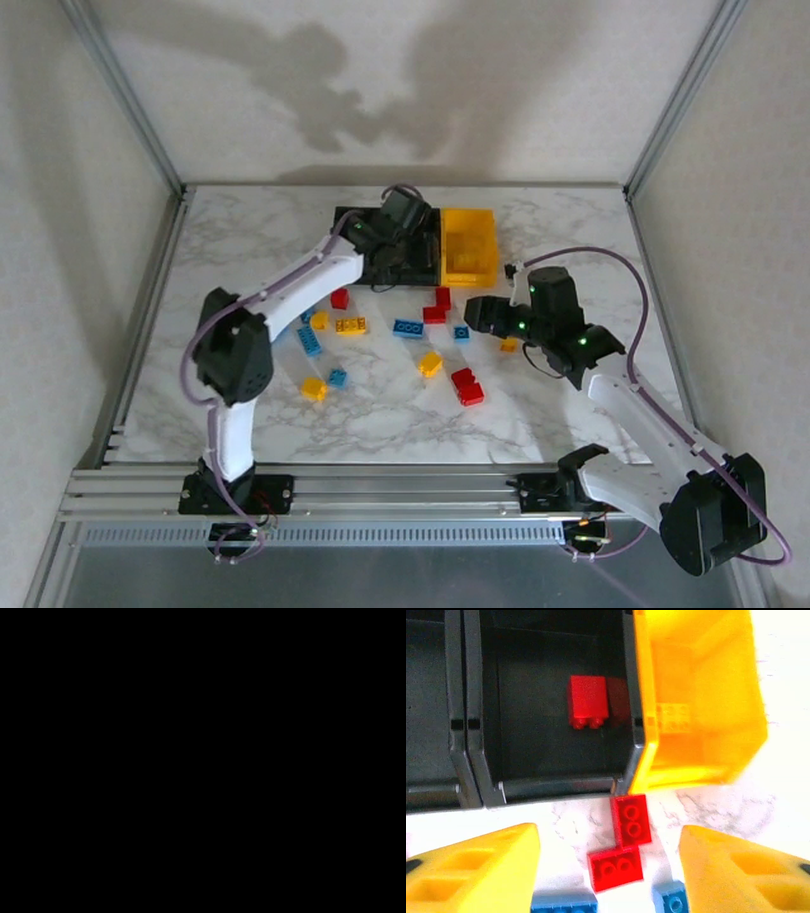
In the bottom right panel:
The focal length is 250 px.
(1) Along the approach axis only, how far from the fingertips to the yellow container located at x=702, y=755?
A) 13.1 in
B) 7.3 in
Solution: B) 7.3 in
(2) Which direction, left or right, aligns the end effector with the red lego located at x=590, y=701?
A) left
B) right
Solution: A) left
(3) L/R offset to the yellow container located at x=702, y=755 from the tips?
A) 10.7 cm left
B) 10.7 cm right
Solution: B) 10.7 cm right
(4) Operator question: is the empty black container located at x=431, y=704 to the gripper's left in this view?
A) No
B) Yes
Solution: B) Yes
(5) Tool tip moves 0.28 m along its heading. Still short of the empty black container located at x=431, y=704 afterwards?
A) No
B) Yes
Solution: A) No
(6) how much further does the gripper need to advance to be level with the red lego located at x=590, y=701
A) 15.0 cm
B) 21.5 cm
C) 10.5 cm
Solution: A) 15.0 cm
